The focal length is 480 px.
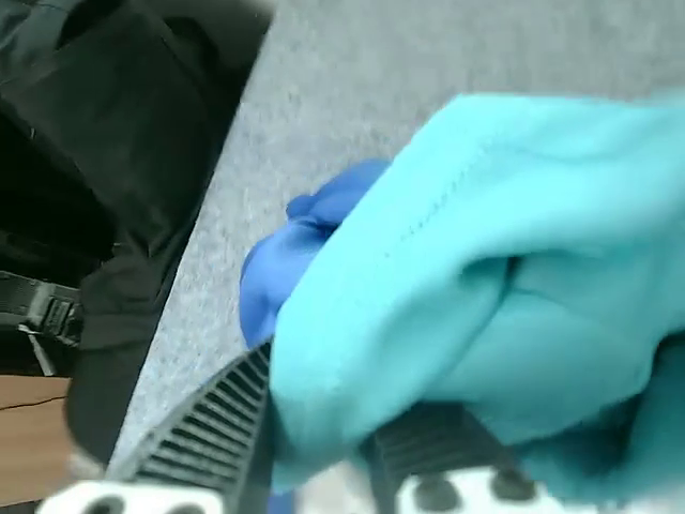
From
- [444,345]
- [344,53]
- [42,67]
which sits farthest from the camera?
[344,53]

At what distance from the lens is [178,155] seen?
402 millimetres

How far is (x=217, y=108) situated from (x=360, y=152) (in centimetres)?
15.9

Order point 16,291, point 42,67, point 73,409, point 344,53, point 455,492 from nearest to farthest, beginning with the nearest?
point 455,492 → point 42,67 → point 344,53 → point 73,409 → point 16,291

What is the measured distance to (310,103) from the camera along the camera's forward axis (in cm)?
37.5

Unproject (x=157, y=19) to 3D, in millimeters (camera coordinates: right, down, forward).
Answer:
(-150, -196, 399)

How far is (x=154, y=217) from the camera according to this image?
0.41 m

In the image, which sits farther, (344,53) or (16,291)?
(16,291)

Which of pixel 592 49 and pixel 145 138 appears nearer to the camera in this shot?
pixel 592 49

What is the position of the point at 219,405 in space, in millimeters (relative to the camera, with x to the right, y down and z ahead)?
(-25, 30, 98)

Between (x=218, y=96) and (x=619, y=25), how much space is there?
31.0 cm

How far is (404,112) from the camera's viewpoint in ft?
1.10

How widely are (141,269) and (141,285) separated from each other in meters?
0.03

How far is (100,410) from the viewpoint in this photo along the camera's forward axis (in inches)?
34.39

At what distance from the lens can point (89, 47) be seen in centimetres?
34.1

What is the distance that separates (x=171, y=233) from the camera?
0.42 meters

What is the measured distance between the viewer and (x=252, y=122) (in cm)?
39.6

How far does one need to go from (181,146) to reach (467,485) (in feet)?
1.26

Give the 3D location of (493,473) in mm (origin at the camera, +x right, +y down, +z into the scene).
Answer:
(25, 35, 78)

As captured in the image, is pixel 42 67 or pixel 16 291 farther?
pixel 16 291

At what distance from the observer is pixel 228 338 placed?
0.35 meters

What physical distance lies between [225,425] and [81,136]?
347 mm

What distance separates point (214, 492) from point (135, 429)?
13.01 inches
